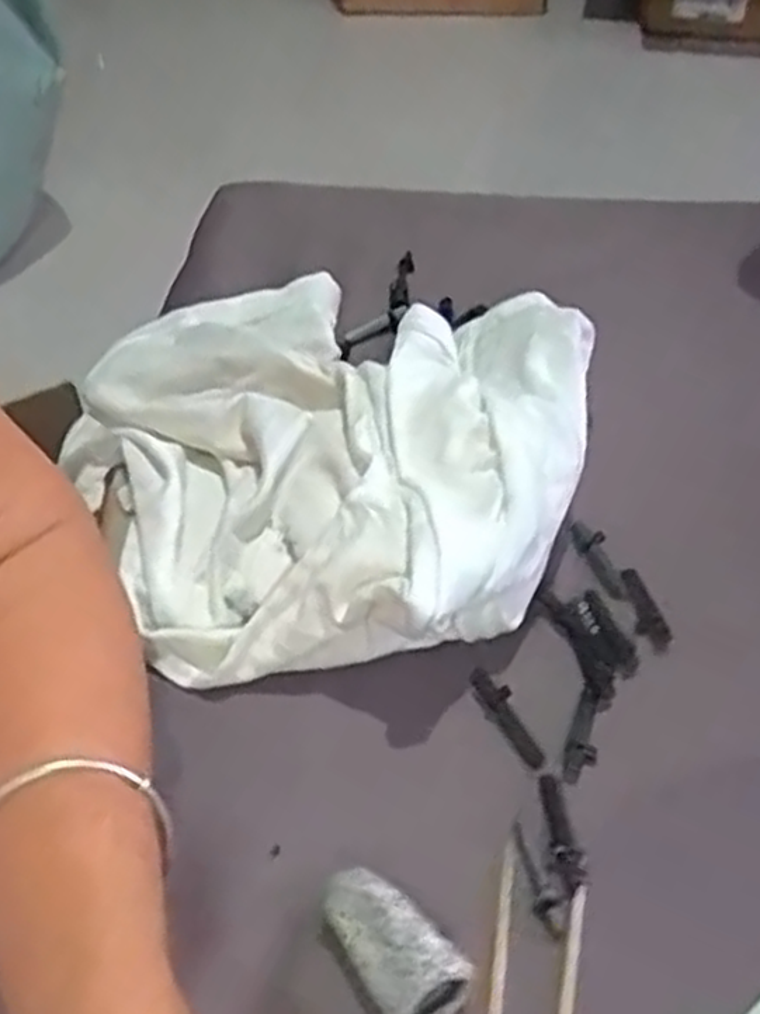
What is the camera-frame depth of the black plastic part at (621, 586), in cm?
37.5
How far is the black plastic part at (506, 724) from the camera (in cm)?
33.7
